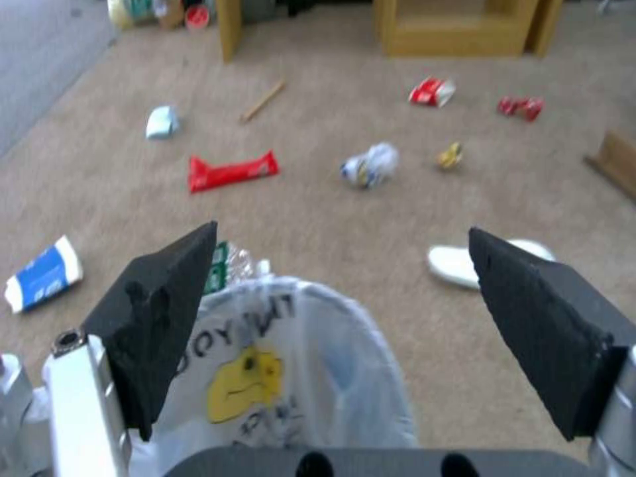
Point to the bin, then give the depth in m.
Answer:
(297, 358), 0.353 m

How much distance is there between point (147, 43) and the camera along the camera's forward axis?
1458mm

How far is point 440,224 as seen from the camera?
0.753 meters

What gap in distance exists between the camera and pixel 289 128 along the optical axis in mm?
1011

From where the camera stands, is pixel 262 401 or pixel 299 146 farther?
pixel 299 146

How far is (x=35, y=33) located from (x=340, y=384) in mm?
2063

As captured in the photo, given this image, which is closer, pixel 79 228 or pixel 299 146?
pixel 79 228

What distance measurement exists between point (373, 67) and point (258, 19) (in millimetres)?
703

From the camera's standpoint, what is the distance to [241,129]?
1008 mm

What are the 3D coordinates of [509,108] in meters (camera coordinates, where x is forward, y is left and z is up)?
(1.047, -0.621, 0.325)

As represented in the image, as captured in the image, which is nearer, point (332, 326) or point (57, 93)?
point (332, 326)

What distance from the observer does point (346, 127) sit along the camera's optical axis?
1.008m

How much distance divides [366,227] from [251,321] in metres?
0.459

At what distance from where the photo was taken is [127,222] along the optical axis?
76.3 centimetres

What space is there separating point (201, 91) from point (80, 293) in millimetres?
715

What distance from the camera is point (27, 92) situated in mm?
1182

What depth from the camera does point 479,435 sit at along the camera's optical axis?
48.7cm

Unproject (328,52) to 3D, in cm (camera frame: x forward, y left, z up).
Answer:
(136.6, -4.5, 59.9)
